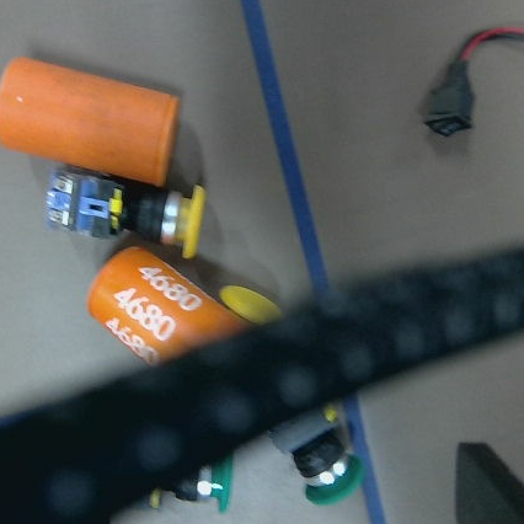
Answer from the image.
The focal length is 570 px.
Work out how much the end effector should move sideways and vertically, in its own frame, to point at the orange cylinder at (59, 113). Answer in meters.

It's 0.094 m to the left and 0.110 m up in the gripper's frame.

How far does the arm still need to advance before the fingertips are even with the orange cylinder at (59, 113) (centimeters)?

11.8 cm forward.

